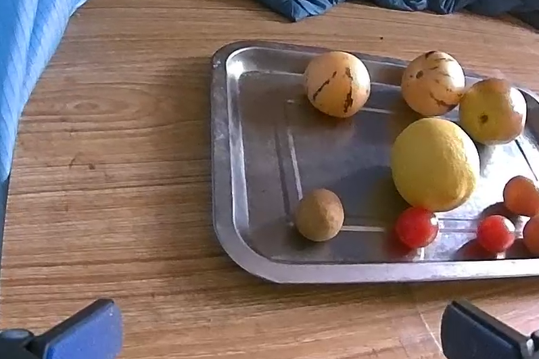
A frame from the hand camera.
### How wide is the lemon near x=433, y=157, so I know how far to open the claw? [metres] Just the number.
0.053

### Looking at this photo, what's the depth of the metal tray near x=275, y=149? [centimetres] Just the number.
31.7

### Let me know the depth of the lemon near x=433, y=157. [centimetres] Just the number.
27.7

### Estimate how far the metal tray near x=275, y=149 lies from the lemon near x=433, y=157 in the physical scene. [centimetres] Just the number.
9.9

